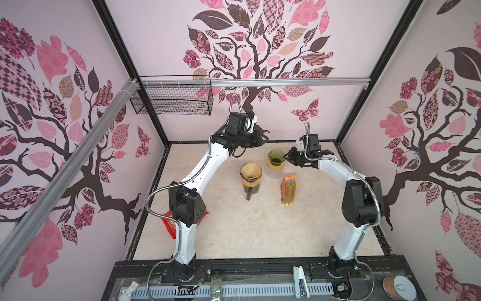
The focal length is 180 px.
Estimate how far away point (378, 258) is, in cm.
79.2
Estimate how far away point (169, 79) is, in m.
0.932
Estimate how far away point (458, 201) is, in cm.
58.5
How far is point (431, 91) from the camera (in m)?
0.661
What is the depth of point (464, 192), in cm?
56.9
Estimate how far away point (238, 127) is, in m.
0.659
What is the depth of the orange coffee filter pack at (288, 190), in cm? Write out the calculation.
Real size ≈ 16.1 cm
Opposite edges: (288, 174), (288, 205)
Size in the image = 205 − 174 = 31 px
Depth = focal length × real size ÷ size in the image = 180 × 16.1 ÷ 31 = 93.5 cm
